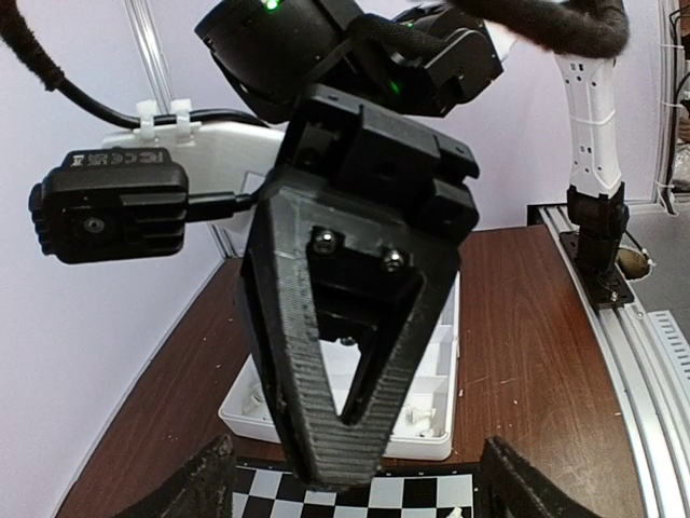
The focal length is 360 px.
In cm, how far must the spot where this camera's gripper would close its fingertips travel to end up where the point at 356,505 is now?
25.9

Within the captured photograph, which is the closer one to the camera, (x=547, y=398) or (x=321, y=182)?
(x=321, y=182)

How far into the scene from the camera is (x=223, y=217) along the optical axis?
0.414 feet

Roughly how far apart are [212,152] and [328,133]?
4.4 cm

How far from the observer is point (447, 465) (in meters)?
0.30

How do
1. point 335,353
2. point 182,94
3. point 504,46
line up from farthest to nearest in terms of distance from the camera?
point 182,94, point 335,353, point 504,46

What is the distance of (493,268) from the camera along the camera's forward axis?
0.56m

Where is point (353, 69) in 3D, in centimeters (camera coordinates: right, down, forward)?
(-0.1, -10.5, 17.2)

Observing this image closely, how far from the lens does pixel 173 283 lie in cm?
69.0

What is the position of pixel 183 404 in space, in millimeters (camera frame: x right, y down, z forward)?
(-250, 197, 466)

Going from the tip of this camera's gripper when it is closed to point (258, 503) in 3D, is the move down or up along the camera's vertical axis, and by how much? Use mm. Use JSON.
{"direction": "down", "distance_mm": 185}

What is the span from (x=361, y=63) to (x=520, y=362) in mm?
374

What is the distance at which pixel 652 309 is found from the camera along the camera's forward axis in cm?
38.5

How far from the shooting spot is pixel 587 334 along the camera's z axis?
1.306 ft

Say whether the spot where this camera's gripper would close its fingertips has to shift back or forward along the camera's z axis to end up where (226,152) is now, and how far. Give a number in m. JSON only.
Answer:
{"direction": "forward", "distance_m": 0.025}

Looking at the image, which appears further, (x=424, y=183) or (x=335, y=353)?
(x=335, y=353)

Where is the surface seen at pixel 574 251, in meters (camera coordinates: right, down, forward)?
(0.359, -0.028, 0.519)

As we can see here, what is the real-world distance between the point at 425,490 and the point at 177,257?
65.5cm

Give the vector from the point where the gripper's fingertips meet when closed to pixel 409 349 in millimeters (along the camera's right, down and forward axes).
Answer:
(14, -31, 5)

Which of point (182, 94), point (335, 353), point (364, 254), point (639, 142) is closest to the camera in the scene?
point (364, 254)

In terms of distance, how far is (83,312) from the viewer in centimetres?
47.6

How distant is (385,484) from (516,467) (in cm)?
28.1

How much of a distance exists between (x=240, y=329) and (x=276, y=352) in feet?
1.74

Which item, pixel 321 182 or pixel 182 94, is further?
pixel 182 94

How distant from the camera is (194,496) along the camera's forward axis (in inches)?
2.59

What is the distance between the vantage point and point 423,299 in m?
0.10

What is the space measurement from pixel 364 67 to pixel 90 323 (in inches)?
22.62
